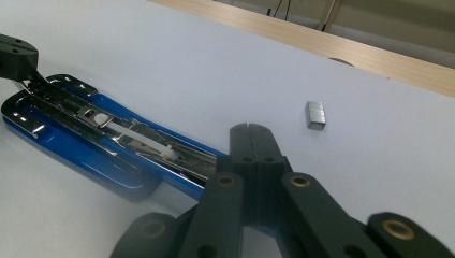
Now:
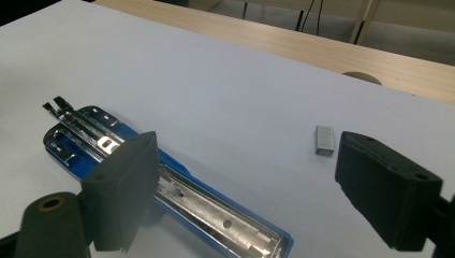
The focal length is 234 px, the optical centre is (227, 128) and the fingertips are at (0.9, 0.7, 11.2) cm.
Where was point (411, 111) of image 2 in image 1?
[388, 91]
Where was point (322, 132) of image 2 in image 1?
[313, 107]
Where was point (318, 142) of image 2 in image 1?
[310, 116]
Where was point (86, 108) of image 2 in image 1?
[56, 75]
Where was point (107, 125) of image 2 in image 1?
[83, 94]
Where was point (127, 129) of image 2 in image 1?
[108, 101]
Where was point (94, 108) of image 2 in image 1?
[67, 76]
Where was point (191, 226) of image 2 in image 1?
[193, 186]
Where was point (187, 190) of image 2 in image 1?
[186, 153]
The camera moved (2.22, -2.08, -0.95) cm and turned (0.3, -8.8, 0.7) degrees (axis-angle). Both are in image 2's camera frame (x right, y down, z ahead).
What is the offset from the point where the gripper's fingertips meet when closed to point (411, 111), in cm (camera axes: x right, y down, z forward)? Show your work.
In image 1: (388, 91)
Lens distortion: small
Without the rotation = (388, 91) rotated by (-0.3, 8.8, -0.7) degrees = (447, 85)
Parallax in x = 447 - 411 = 36 px
Pixels from centre = 447 - 227 = 220 px
Depth = (focal length * move right - pixels from centre * move ahead) / parallax = (234 * 2.22 - 220 * (-0.95)) / 36 = (519.48 - (-209)) / 36 = 728.48 / 36 = 20.2 cm
Right of the camera: about 16.1 cm
Down from the camera: about -1.5 cm
Offset = (right, down, depth) - fingertips = (16.1, -1.5, 20.2) - (0.9, 0.7, 11.2) = (15.2, -2.2, 9.0) cm
Is that point where the fingertips would close? no
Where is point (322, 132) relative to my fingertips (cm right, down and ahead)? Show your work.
In image 1: (313, 107)
Lens distortion: small
Without the rotation = (313, 107) rotated by (-0.3, 8.8, -0.7) degrees = (356, 105)
Parallax in x = 356 - 322 = 34 px
Pixels from centre = 356 - 227 = 129 px
Depth = (focal length * move right - pixels from centre * move ahead) / parallax = (234 * 2.22 - 129 * (-0.95)) / 34 = (519.48 - (-122.55)) / 34 = 642.03 / 34 = 18.9 cm
Right of the camera = (x - centre x) * depth / focal length = (322 - 227) * 18.9 / 234 = 7.7 cm
Down from the camera = (y - centre y) * depth / focal length = (132 - 128) * 18.9 / 234 = 0.3 cm
Offset = (right, down, depth) - fingertips = (7.7, 0.3, 18.9) - (0.9, 0.7, 11.2) = (6.8, -0.4, 7.7) cm
Is that point where the fingertips would close? no
